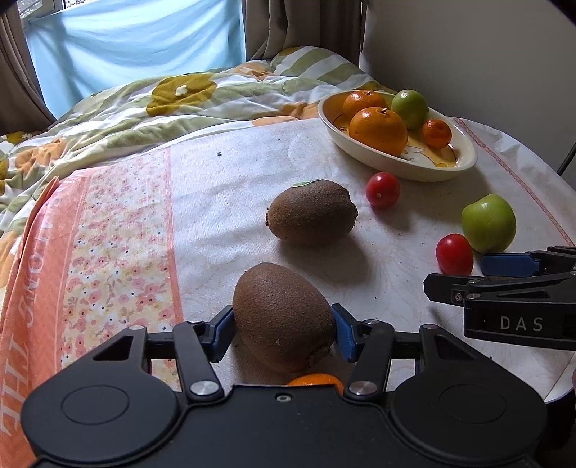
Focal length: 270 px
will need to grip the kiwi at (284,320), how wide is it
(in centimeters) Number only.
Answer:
4.7
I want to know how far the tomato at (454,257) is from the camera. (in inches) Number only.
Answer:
6.8
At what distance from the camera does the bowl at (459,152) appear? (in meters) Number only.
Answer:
0.271
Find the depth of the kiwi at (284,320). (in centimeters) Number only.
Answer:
12.2
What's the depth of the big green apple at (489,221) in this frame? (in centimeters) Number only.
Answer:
17.2
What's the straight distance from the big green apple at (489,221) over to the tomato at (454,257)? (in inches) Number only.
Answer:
1.9
